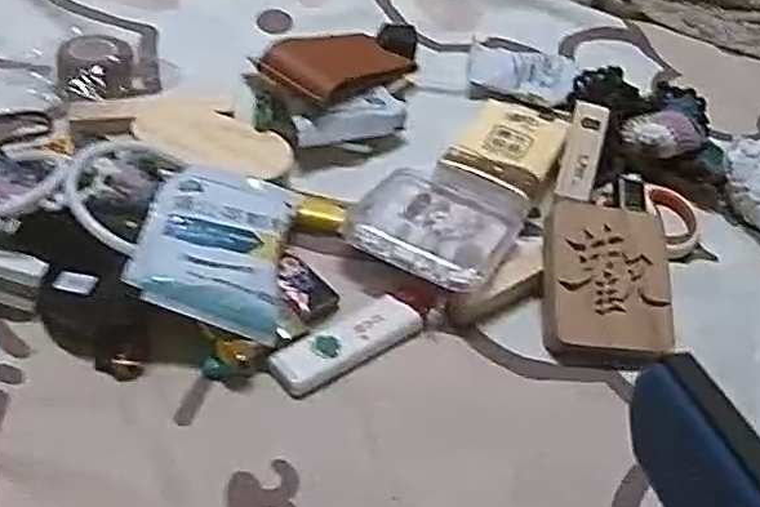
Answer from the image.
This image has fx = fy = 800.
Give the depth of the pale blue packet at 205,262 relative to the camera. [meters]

0.334 m

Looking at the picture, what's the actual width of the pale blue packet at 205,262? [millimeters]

62 mm

